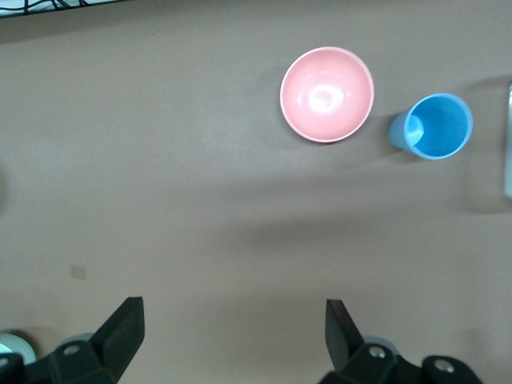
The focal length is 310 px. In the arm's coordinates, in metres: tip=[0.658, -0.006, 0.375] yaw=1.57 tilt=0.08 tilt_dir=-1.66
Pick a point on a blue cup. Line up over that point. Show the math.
Blue cup: at (434, 128)
Where the gripper would land: (267, 204)
Error right in the picture ≈ 0.257 m
Error up in the picture ≈ 0.122 m
Picture right, in the arm's axes = (cos(yaw), sin(yaw)) = (cos(1.57), sin(1.57)) = (0.001, 1.000)
Picture up, in the arm's axes = (-sin(yaw), cos(yaw)) = (-1.000, 0.001)
Move = error right × picture right + error up × picture up = 0.257 × (0.001, 1.000) + 0.122 × (-1.000, 0.001) = (-0.122, 0.257) m
Target = tip + move = (0.658, -0.006) + (-0.122, 0.257) = (0.536, 0.251) m
Length of the move = √((-0.122)² + 0.257²) = 0.284 m
Lined up before moving (within 0.02 m)? 0.284 ≥ 0.02, so no
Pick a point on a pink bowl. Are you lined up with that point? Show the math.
Pink bowl: at (328, 84)
Where the gripper would land: (267, 204)
Error right in the picture ≈ 0.098 m
Error up in the picture ≈ 0.195 m
Picture right, in the arm's axes = (cos(yaw), sin(yaw)) = (cos(1.57), sin(1.57)) = (0.001, 1.000)
Picture up, in the arm's axes = (-sin(yaw), cos(yaw)) = (-1.000, 0.001)
Move = error right × picture right + error up × picture up = 0.098 × (0.001, 1.000) + 0.195 × (-1.000, 0.001) = (-0.195, 0.098) m
Target = tip + move = (0.658, -0.006) + (-0.195, 0.098) = (0.463, 0.092) m
Length of the move = √((-0.195)² + 0.098²) = 0.218 m
Lined up (within 0.02 m)? 0.218 ≥ 0.02, so no
